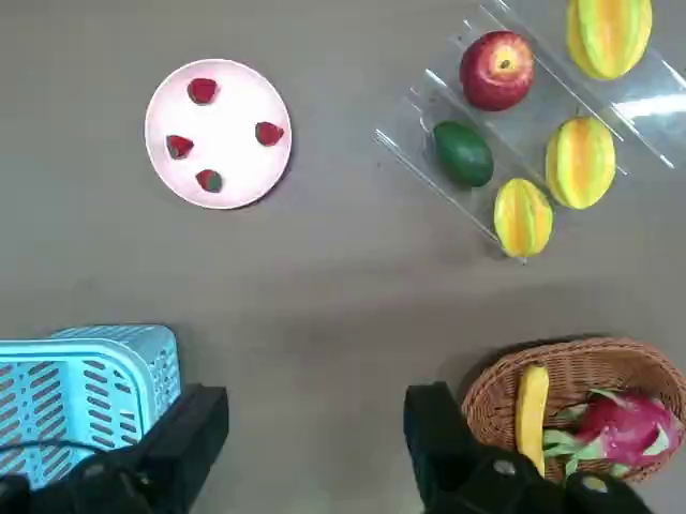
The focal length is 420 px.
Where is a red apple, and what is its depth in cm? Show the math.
Position in the image: (496, 69)
Edges: (497, 31), (497, 110)
Size in pixels = 110 − 31 = 79 px
Real size ≈ 7.9 cm
Distance from the camera = focal length × real size / size in pixels = 420 × 7.9 / 79 = 42.0 cm
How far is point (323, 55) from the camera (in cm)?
56.7
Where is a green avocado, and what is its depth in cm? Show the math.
Position in the image: (465, 155)
Edges: (448, 121), (480, 185)
Size in pixels = √((480 − 448)² + (185 − 121)²) = 72 px
Real size ≈ 9.1 cm
Distance from the camera = focal length × real size / size in pixels = 420 × 9.1 / 72 = 53.1 cm
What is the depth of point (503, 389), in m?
0.64
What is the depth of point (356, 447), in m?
0.67
